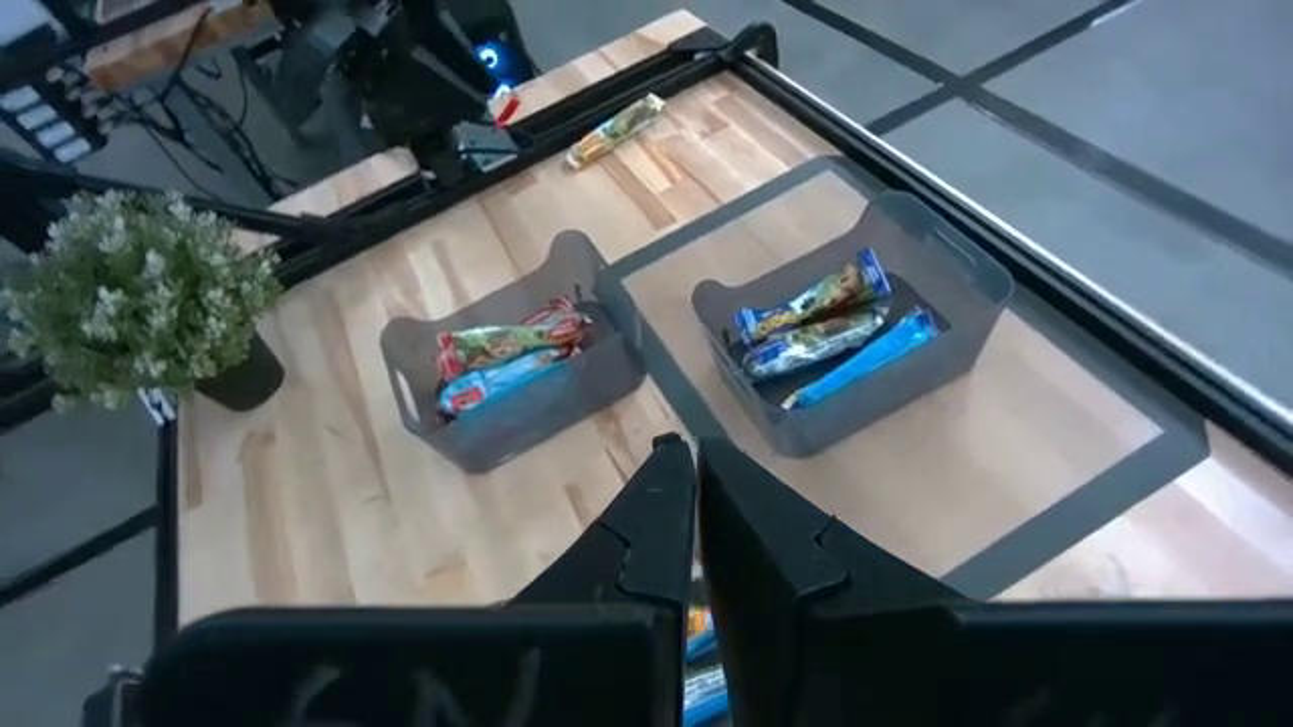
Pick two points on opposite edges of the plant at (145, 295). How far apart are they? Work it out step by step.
Actual span ≈ 19.2 cm
Opposite edges: (64, 407), (206, 213)
Span in pixels = √((206 - 64)² + (407 - 213)²) = 240 px
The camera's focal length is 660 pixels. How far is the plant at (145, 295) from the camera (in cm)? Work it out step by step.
Depth = focal length × actual span / span in pixels = 660 × 19.2 / 240 = 52.8 cm
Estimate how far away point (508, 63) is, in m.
2.005
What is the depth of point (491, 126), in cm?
79.3
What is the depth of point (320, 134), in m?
2.407
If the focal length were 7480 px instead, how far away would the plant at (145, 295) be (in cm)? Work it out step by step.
Depth = focal length × actual span / span in pixels = 7480 × 19.2 / 240 = 598.4 cm
